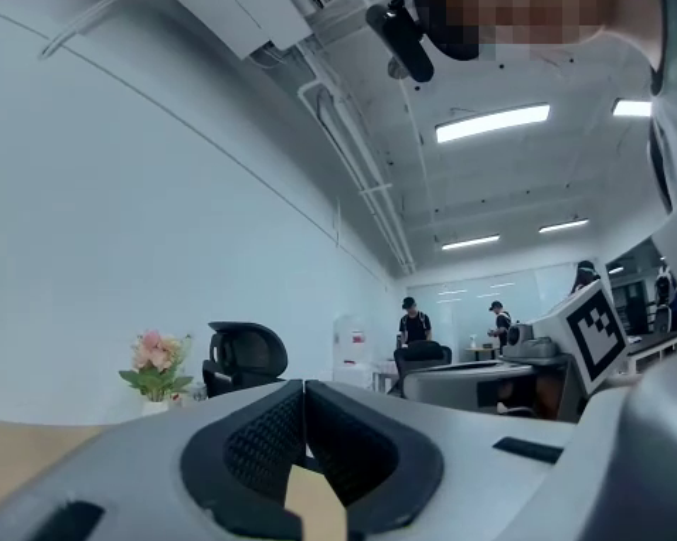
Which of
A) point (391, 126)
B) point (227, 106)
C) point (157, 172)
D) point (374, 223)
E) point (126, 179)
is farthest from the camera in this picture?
point (374, 223)

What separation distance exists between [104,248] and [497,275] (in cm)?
591.7

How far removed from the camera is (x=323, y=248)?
6.802 ft

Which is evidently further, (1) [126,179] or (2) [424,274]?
(2) [424,274]

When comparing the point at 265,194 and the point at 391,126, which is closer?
the point at 265,194

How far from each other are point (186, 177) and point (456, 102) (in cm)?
304.8

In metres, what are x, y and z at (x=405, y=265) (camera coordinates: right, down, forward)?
(1.522, -0.113, 4.822)

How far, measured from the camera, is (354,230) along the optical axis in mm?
3072

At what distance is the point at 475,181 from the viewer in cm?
359.6

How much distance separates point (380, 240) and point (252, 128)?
10.969ft

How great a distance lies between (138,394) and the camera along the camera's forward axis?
0.48 metres

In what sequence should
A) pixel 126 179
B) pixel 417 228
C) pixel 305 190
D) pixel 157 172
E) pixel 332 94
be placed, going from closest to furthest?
pixel 126 179, pixel 157 172, pixel 332 94, pixel 305 190, pixel 417 228

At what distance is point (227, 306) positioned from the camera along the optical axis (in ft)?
3.11

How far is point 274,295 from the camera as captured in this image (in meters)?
1.29

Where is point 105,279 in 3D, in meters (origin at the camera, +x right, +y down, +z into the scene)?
(-0.772, 0.028, 0.462)

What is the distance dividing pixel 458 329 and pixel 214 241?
5.05 m

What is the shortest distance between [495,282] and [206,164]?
18.142ft

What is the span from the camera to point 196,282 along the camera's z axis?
31.90 inches

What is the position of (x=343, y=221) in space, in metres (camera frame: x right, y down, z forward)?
(0.071, -0.623, 2.703)

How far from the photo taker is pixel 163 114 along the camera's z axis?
69.0cm

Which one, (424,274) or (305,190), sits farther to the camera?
(424,274)

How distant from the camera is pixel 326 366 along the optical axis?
1.74 m

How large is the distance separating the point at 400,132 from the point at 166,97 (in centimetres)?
279.4
